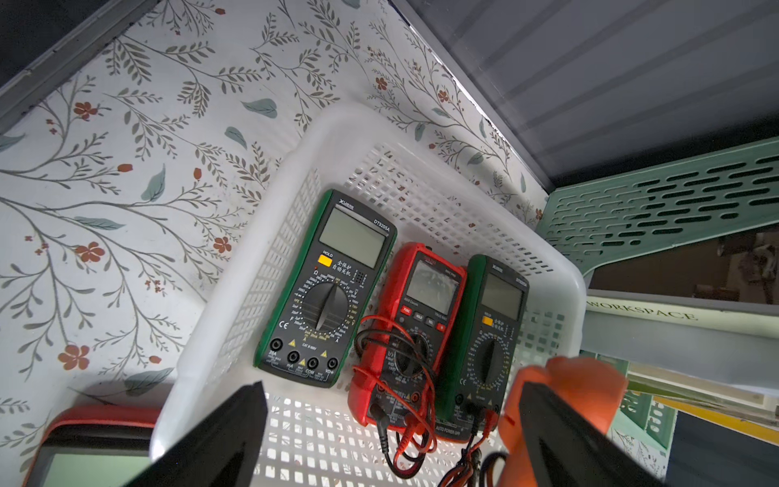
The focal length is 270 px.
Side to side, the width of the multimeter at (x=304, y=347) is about eight centimetres.
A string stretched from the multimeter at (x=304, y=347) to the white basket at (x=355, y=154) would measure seventeen centimetres.
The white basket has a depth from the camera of twenty-four centimetres.
